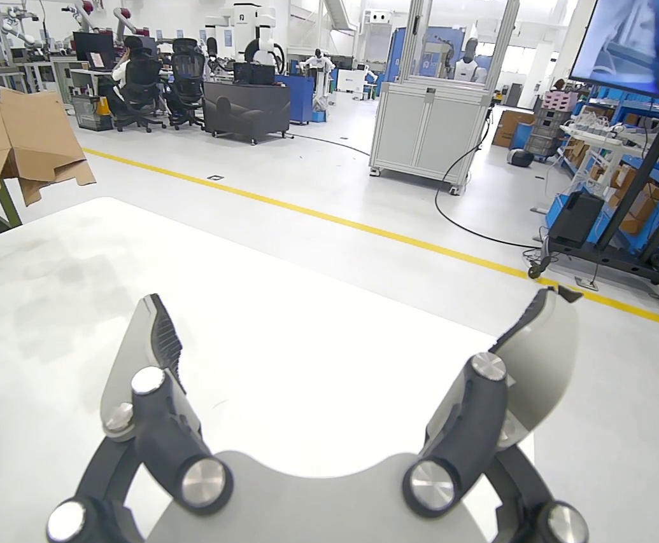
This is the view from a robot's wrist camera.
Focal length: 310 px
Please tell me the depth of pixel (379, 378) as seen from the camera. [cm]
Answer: 40.5 centimeters or so.
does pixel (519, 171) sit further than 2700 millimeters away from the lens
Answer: Yes
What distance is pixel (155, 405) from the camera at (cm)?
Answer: That's 7.4 centimeters.
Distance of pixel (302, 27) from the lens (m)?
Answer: That's 5.298 meters.
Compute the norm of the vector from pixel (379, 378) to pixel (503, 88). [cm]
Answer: Straight line: 694.3 centimeters.
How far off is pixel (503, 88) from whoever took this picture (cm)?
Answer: I'd say 544.0 centimeters.
